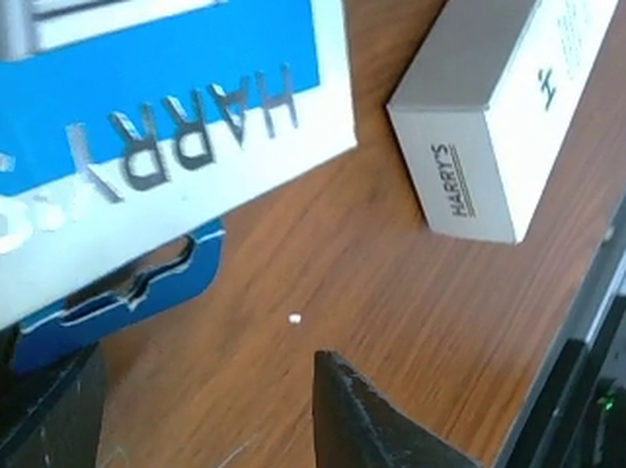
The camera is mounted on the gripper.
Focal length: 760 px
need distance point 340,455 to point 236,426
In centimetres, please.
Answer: Around 9.1 cm
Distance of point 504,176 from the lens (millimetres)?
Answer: Around 238 mm
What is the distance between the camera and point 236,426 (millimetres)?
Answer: Around 193 mm
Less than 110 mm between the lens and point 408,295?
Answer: Nope
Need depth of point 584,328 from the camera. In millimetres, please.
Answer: Around 476 mm
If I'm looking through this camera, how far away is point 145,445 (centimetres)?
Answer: Around 16.6 cm
